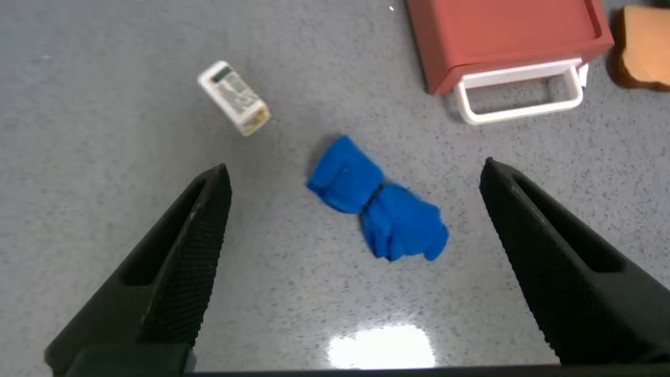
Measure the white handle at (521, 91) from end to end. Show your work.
True size ≈ 15.3 cm
Opposite edges: (457, 102), (579, 83)
Apparent size = √((579 − 457)² + (102 − 83)²) = 123 px
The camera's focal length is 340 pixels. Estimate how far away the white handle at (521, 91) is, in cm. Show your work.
Depth = focal length × true size ÷ apparent size = 340 × 15.3 ÷ 123 = 42.3 cm
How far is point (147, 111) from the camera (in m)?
0.43
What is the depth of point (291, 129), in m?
0.43
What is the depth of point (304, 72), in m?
0.44
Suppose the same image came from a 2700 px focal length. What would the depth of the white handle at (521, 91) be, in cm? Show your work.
Depth = focal length × true size ÷ apparent size = 2700 × 15.3 ÷ 123 = 335.9 cm
